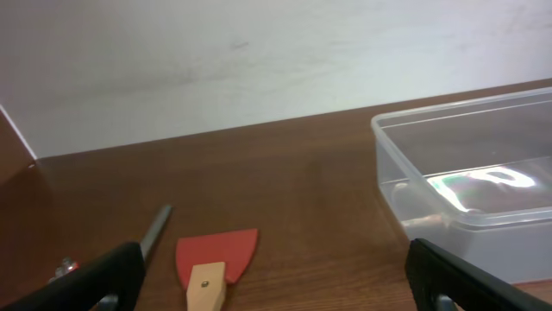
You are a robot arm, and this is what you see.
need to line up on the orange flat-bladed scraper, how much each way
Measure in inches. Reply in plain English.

That's 3 in to the left and 6 in down.

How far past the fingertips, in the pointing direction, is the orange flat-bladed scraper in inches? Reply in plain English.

6 in in the pointing direction.

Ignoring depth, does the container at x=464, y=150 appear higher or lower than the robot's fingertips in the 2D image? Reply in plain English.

The container at x=464, y=150 is higher in the 2D image.

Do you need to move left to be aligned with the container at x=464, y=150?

no

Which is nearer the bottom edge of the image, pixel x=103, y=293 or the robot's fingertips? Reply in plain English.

Pixel x=103, y=293 is closer to the bottom edge than the robot's fingertips.

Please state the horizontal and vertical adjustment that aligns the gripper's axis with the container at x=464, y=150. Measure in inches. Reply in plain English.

The alignment correction needed for the container at x=464, y=150 in the gripper's frame is 9 in to the right and 3 in down.

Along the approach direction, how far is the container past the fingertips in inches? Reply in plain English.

About 10 in.

